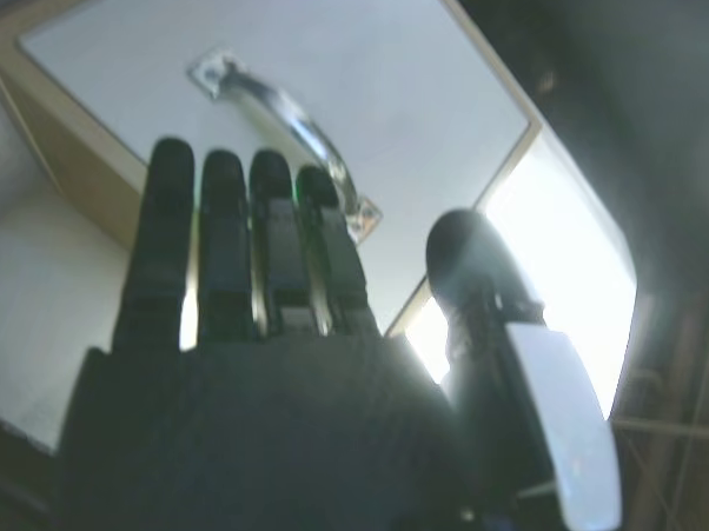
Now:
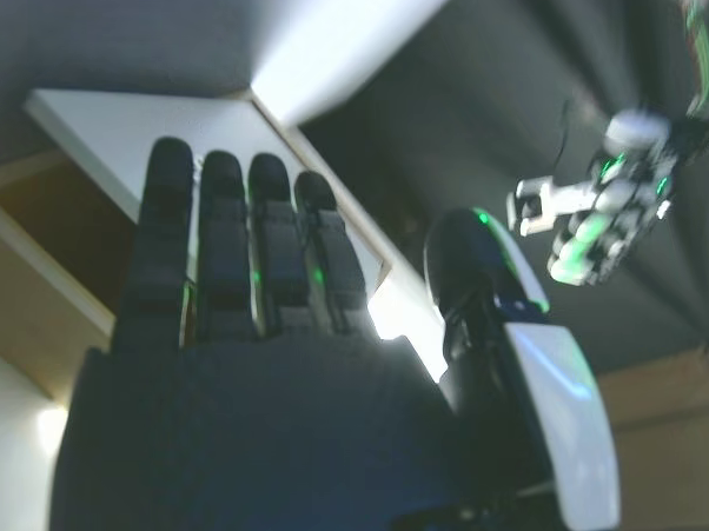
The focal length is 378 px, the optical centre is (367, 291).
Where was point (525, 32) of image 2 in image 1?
out of view
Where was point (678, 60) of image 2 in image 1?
out of view
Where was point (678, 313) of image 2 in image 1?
out of view
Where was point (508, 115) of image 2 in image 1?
out of view
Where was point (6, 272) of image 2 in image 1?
[66, 150]
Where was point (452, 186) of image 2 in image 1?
[626, 11]
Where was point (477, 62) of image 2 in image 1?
out of view
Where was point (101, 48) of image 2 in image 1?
out of view
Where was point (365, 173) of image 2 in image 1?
[501, 3]
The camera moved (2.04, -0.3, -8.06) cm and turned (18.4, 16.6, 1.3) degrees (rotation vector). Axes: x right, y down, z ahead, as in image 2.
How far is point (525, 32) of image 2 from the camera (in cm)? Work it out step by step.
Match in image 1: out of view, so can't triangulate
Estimated depth: about 73.9 cm
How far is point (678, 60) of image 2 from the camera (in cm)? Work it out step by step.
Match in image 1: out of view, so can't triangulate
Estimated depth: about 69.9 cm
